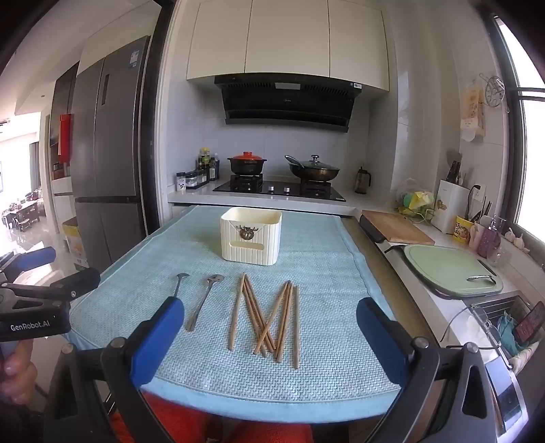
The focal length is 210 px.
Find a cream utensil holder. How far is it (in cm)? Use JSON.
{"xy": [250, 231], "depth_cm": 54.4}
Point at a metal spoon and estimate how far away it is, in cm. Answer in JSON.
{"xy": [214, 279], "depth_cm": 50.1}
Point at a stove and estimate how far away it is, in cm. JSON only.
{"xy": [239, 183], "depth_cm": 125.9}
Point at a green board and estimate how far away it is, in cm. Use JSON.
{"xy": [445, 268], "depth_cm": 43.4}
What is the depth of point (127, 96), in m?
0.793
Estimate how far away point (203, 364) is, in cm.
28.0
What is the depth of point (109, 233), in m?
1.170
